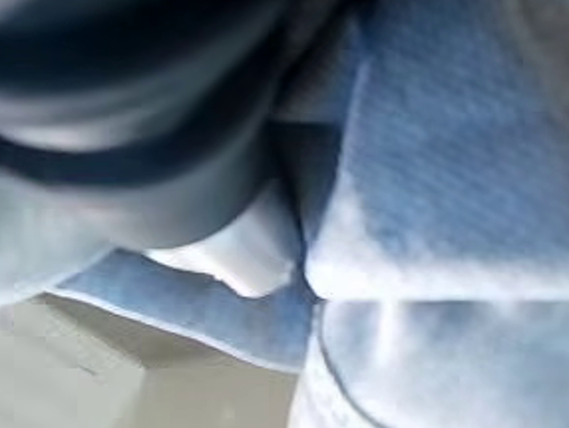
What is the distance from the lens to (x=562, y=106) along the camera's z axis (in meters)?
0.069

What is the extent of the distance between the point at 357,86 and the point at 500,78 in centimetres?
1.8

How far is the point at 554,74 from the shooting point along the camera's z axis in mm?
70

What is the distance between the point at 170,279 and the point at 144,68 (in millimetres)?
71

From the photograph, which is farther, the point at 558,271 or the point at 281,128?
the point at 281,128

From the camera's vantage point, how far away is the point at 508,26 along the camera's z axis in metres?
0.070

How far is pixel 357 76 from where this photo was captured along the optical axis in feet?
0.259

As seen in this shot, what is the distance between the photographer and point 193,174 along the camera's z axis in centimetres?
7.7

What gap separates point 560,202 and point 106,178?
0.052 metres

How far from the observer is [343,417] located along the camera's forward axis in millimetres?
99

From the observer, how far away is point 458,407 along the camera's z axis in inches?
3.53

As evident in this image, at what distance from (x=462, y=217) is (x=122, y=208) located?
0.041m

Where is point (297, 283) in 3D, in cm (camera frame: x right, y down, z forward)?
(0.3, 1.4, 12.7)

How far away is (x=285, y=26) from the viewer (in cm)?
7.9

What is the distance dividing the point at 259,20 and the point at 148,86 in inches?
0.54

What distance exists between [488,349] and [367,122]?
37 mm

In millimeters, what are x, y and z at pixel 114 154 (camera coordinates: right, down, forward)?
(-19, -7, 74)

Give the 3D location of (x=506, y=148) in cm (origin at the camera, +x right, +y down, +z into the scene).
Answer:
(2.6, -0.8, 7.1)

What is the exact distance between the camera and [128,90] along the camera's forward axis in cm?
6.6
